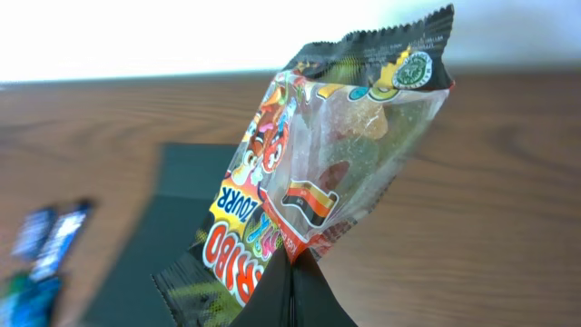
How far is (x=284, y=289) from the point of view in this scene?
0.226 ft

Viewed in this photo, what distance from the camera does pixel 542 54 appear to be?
316 mm

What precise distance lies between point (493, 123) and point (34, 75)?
31.20 inches

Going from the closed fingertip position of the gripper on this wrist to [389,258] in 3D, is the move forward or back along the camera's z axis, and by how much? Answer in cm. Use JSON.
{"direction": "forward", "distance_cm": 23.3}

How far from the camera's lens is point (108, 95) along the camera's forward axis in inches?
20.60

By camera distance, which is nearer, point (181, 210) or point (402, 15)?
point (402, 15)

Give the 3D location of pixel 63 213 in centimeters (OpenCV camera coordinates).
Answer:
(-38.3, 8.8, 49.7)

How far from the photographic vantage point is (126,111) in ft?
1.642

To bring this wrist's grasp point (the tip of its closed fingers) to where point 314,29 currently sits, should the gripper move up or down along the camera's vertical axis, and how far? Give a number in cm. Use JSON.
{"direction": "up", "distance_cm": 18.3}

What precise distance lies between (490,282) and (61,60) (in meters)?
0.710

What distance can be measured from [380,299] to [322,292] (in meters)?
0.298

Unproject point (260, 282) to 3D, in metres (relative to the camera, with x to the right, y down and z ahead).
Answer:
(-0.007, 0.030, 0.073)

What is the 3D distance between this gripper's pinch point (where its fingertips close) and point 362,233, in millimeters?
267

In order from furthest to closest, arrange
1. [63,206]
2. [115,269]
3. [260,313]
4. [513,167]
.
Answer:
[63,206]
[115,269]
[513,167]
[260,313]

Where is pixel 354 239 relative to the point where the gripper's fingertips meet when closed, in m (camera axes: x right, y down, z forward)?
(0.078, 0.056, 0.249)

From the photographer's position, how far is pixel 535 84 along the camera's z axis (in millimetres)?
319

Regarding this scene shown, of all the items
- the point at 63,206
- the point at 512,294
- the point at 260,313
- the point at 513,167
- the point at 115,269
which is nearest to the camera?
the point at 260,313

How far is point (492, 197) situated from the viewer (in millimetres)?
309

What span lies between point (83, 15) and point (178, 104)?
0.162 meters

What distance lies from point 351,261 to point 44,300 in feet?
1.489

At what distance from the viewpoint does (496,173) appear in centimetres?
31.3

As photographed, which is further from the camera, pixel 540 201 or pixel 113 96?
pixel 113 96

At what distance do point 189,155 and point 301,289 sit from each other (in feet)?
1.321

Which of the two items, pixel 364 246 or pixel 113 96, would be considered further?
pixel 113 96

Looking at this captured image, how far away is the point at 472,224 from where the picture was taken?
0.310 m

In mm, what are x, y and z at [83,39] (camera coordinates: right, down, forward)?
(-307, -183, 437)

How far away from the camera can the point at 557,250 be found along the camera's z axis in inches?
11.13
